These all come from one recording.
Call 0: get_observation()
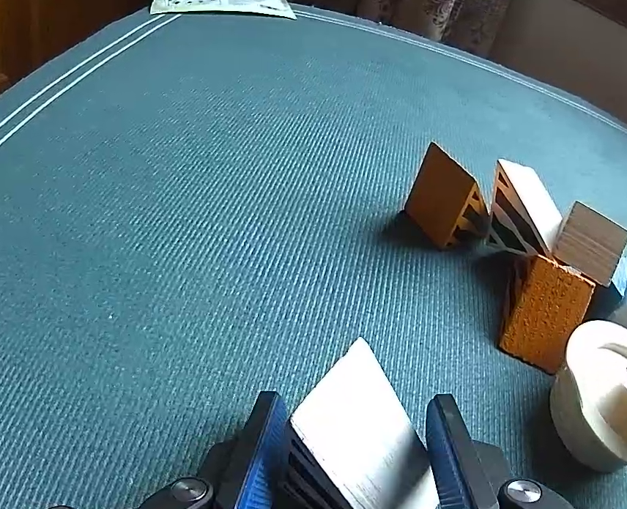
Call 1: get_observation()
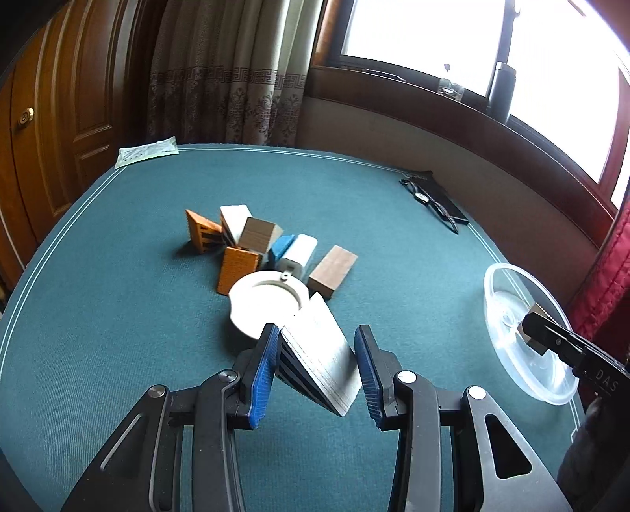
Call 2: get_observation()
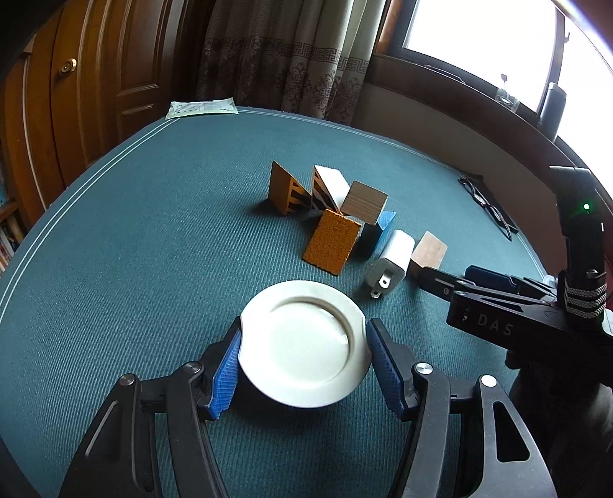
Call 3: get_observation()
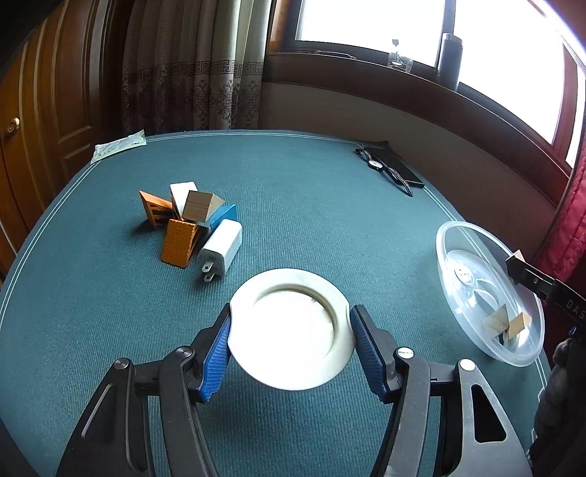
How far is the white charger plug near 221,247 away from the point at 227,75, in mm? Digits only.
639
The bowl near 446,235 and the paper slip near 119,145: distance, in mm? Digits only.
668
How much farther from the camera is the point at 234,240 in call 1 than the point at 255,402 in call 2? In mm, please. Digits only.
112
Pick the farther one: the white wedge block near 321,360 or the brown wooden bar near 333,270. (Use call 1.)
brown wooden bar
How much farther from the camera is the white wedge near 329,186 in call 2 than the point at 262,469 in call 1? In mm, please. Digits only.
75
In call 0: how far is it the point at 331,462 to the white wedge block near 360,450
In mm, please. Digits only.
9
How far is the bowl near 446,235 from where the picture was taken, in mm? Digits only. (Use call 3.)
247
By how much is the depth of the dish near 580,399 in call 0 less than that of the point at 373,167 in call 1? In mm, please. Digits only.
395
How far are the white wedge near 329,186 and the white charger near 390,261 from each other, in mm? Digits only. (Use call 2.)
80
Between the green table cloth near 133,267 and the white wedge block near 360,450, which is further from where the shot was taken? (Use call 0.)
green table cloth
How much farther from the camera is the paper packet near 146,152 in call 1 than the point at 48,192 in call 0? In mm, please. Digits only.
204
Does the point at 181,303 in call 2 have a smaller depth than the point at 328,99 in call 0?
Yes
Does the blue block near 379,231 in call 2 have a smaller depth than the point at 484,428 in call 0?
No
